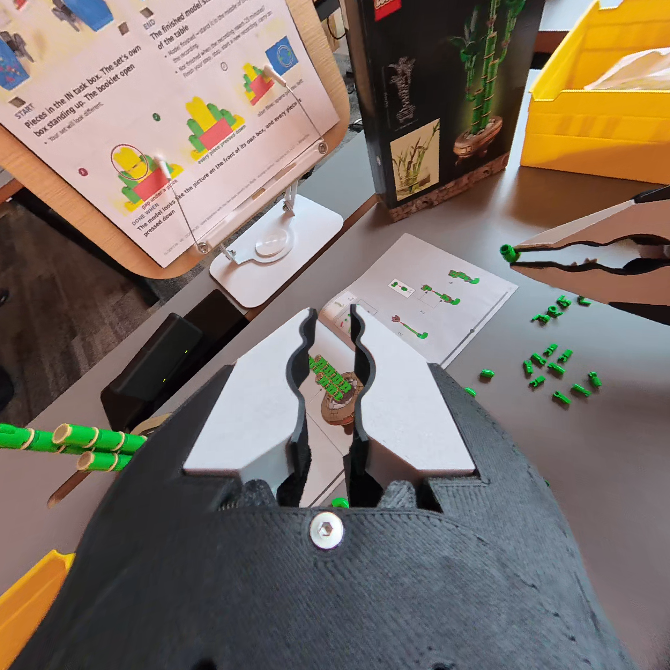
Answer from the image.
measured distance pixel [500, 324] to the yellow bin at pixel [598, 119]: 265 millimetres
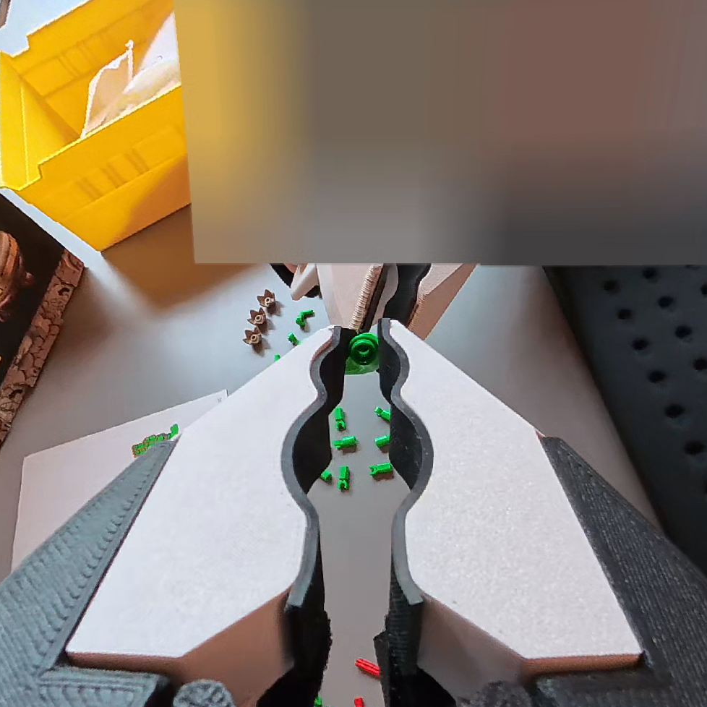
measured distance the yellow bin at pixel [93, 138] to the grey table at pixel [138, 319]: 141 millimetres
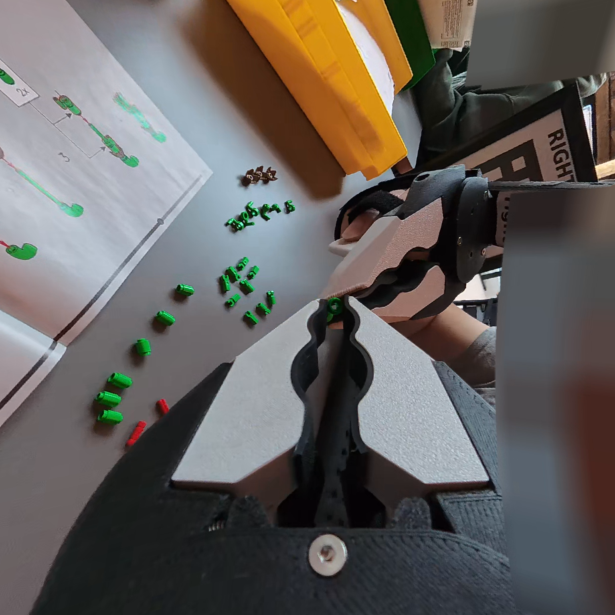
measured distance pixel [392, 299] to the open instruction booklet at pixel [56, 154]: 224 millimetres
